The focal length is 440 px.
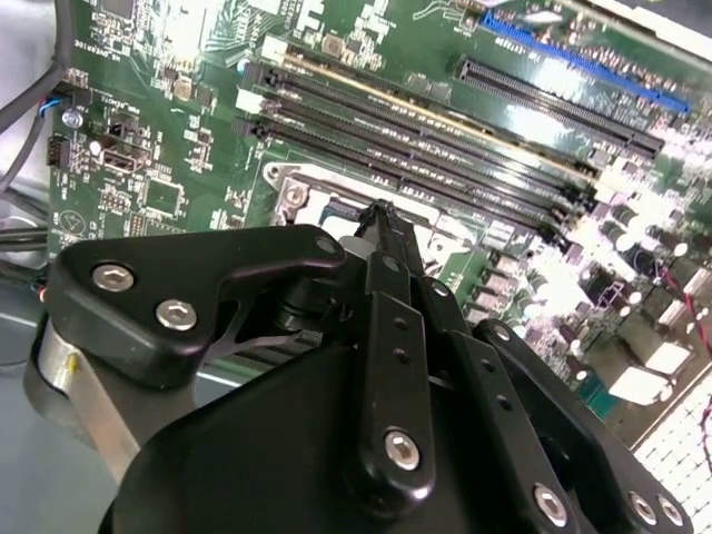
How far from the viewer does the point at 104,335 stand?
2.73 inches

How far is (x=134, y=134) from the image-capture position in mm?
190

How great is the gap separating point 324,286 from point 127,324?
0.168 ft

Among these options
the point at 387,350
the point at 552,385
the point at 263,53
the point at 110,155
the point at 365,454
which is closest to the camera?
the point at 365,454

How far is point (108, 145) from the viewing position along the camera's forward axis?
185mm

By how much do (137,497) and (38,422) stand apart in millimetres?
181

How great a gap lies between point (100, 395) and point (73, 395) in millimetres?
11

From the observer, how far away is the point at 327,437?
0.231ft

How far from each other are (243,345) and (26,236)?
0.631 ft

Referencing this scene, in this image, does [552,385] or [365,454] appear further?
[552,385]

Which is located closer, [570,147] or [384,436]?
[384,436]

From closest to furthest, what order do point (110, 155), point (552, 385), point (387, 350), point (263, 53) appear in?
point (387, 350)
point (552, 385)
point (263, 53)
point (110, 155)

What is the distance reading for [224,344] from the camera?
3.85 inches

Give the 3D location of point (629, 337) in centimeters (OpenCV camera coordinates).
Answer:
(13.9, 3.8, 22.1)

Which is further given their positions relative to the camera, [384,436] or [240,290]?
[240,290]

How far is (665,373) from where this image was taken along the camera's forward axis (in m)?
0.208

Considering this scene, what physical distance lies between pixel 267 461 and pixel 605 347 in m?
0.219

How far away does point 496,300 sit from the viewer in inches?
8.80

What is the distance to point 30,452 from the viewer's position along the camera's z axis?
177mm

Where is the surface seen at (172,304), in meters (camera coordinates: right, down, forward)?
(-0.031, 0.007, 0.075)

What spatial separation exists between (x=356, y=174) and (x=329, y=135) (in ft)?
0.067

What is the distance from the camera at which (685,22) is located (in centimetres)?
10.6

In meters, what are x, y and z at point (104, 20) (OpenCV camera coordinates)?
(-0.099, -0.096, 0.171)
